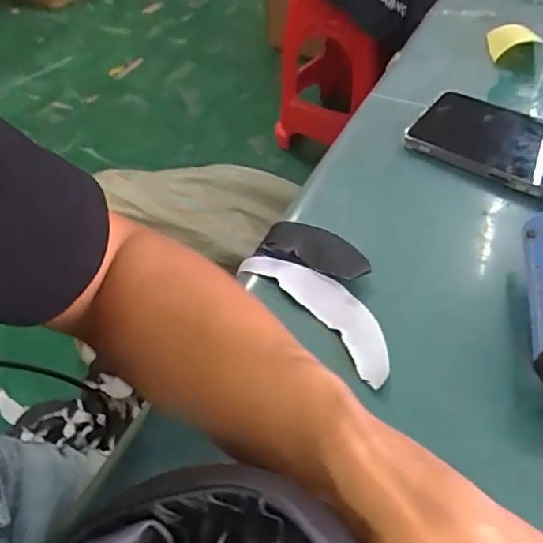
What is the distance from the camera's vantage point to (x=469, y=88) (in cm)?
50.5

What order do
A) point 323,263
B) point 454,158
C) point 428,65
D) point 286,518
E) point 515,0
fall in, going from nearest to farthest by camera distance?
point 286,518 → point 323,263 → point 454,158 → point 428,65 → point 515,0

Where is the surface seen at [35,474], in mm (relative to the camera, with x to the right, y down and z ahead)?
(-178, 154, 418)

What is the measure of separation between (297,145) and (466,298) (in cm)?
132.3

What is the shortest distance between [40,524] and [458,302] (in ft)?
1.262

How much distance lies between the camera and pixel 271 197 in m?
1.009

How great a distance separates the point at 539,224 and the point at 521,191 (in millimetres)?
82

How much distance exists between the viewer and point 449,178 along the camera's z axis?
1.534 ft

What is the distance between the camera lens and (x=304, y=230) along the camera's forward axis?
0.413m

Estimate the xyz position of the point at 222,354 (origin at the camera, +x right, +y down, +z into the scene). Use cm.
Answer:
(-2.1, 3.6, 24.0)

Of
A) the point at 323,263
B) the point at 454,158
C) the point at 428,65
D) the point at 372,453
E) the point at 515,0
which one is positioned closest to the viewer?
the point at 372,453

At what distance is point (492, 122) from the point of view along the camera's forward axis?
47.9 cm

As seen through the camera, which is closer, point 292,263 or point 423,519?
point 423,519

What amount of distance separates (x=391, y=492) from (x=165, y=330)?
0.433 ft

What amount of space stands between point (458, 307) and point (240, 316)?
1.031ft

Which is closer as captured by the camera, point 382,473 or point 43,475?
point 382,473

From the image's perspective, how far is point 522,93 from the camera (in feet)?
1.769

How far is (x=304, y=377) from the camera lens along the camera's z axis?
21.2 centimetres

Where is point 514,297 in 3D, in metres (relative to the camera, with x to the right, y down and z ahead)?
(0.167, 0.018, 0.380)

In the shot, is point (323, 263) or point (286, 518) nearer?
point (286, 518)

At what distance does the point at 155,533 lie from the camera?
0.170 meters

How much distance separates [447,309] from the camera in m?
0.516

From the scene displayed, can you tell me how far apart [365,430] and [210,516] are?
0.059m
